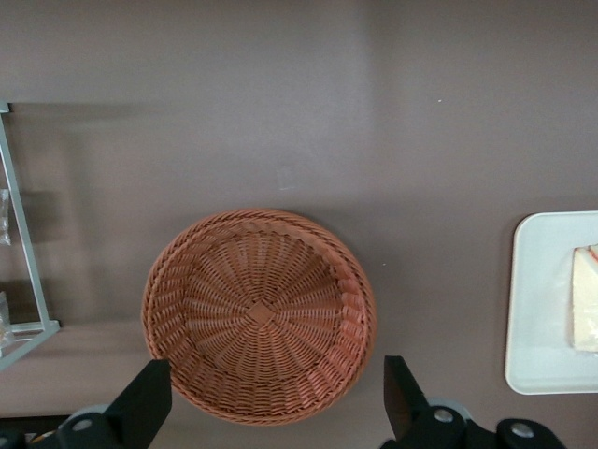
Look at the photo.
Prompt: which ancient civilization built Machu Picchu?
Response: the Inca

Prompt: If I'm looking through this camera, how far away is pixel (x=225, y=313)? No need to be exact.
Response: Approx. 20 inches.

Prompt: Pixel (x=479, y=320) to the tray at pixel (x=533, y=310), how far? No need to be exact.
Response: Approx. 3 inches.

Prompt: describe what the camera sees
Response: A round brown woven basket sits on a grey surface, with a white tray holding a packaged item on the right, part of a light-coloured frame on the left, and two dark gripper fingers at the bottom.

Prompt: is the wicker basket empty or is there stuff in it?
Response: empty

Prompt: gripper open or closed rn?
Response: open

